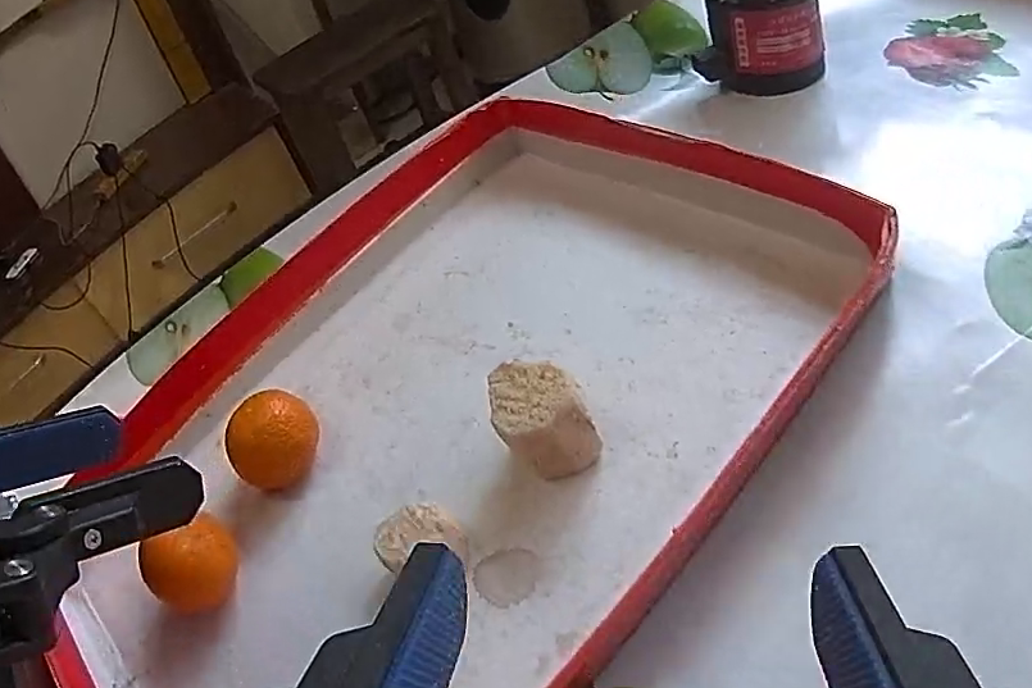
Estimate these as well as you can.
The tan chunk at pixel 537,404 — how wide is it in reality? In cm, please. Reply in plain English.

The tan chunk at pixel 537,404 measures 2.6 cm across.

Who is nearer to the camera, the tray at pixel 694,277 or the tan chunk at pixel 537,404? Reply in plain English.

Of the tan chunk at pixel 537,404 and the tray at pixel 694,277, the one nearer the lens is the tan chunk.

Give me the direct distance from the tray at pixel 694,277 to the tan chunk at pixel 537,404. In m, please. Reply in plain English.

A straight line from the tray at pixel 694,277 to the tan chunk at pixel 537,404 would be 0.092 m long.

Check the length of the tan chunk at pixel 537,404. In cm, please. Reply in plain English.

The real-world length of the tan chunk at pixel 537,404 comes to approximately 3.7 cm.

